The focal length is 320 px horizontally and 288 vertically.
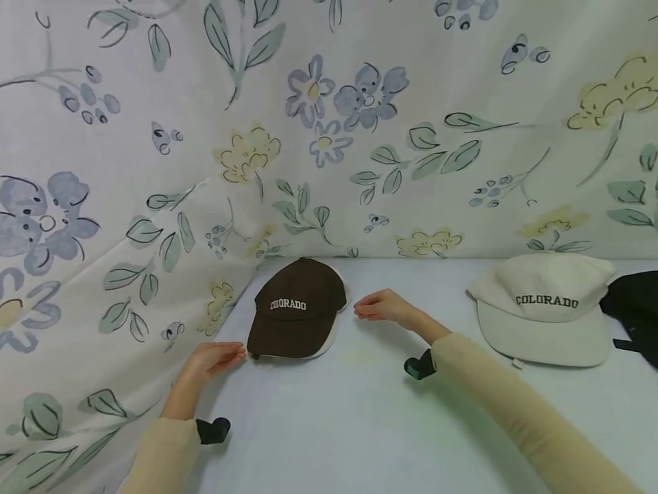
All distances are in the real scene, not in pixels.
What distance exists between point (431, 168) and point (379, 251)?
255 mm

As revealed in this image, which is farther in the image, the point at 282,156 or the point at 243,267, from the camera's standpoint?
the point at 243,267

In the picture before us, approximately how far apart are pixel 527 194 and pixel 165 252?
0.618 m

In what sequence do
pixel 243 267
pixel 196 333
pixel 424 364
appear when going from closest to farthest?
pixel 424 364
pixel 196 333
pixel 243 267

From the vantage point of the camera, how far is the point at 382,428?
18.31 inches

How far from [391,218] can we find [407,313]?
9.93 inches

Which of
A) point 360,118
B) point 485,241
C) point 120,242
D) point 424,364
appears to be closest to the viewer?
point 120,242

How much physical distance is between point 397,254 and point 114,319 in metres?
0.566

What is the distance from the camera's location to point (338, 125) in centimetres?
53.0

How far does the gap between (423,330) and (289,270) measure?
29.8 centimetres

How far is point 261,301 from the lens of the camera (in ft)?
2.173

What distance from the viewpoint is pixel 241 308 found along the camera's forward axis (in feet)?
2.360

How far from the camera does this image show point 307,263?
655 millimetres

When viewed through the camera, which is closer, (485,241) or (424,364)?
(424,364)

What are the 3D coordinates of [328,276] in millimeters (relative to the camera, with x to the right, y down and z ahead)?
(-1, 64, 632)

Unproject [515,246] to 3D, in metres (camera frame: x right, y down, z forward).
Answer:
(0.379, 0.000, 0.668)

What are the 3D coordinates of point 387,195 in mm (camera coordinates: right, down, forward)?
(112, -110, 623)

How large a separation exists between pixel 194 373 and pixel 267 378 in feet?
0.471

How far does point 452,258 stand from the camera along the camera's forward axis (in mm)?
731

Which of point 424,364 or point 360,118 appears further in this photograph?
point 360,118

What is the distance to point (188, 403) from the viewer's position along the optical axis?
42.5cm

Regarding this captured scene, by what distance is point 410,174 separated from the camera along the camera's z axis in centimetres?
57.9

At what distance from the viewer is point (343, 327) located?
61.9cm
